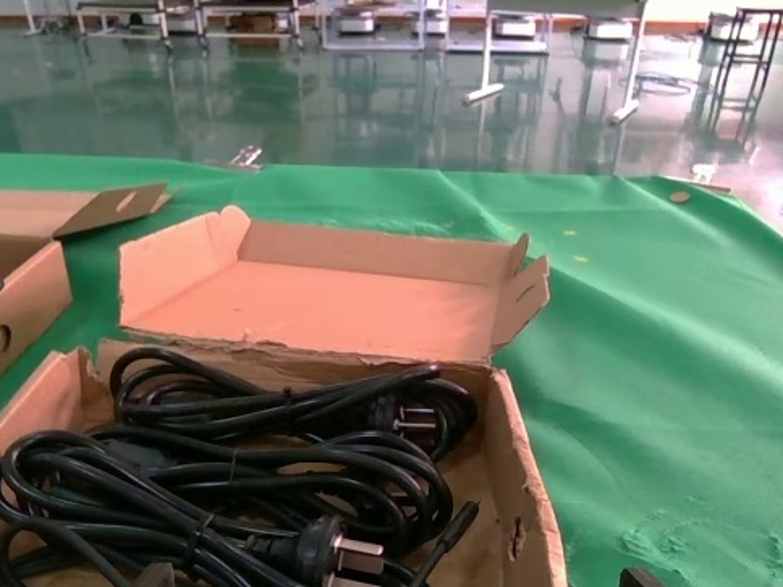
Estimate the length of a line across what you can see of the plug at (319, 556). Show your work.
Real size ≈ 2.8 cm
Endpoints: (307, 582), (340, 517)
Size in the image = √((340 − 307)² + (582 − 517)²) = 73 px
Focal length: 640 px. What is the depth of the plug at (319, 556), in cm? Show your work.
Distance = focal length × real size ÷ size in the image = 640 × 2.8 ÷ 73 = 24.5 cm
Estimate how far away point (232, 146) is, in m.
3.056
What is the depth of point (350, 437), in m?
0.305
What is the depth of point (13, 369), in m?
0.417
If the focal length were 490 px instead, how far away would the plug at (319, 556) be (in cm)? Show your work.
Distance = focal length × real size ÷ size in the image = 490 × 2.8 ÷ 73 = 18.8 cm
